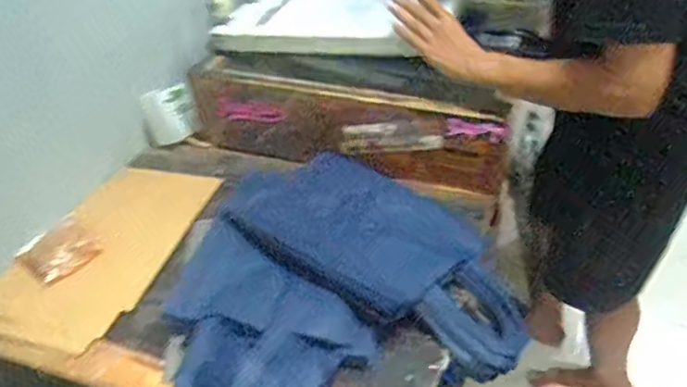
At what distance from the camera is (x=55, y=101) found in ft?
3.769

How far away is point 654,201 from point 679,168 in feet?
0.370

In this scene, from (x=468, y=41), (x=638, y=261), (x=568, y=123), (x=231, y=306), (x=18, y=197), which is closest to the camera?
(x=231, y=306)

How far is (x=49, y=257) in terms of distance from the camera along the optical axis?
0.980m

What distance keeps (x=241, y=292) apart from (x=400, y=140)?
0.385m

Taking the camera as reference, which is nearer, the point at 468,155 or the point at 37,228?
the point at 468,155

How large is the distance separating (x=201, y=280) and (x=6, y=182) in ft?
1.507

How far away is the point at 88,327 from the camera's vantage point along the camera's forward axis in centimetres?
90.0

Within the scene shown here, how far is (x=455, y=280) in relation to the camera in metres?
0.881

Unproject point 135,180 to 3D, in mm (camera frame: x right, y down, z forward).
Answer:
(-377, -24, 1119)

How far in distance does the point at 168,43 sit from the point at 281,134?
0.364 metres

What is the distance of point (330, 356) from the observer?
772 millimetres

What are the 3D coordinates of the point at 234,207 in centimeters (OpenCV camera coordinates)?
(-18.2, 2.4, 102.9)

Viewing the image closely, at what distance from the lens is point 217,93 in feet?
3.765

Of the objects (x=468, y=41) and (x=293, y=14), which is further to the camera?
(x=293, y=14)

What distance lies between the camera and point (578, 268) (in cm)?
154.2

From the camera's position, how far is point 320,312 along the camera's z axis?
31.96 inches

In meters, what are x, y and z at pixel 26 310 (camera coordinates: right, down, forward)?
(-0.469, 0.173, 0.912)

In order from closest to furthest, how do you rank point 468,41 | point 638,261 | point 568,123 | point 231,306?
point 231,306, point 468,41, point 568,123, point 638,261

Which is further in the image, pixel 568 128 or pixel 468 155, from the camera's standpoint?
pixel 568 128

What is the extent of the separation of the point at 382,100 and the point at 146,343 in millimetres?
527

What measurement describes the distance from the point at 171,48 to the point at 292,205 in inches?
21.33

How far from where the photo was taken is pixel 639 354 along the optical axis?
5.875ft
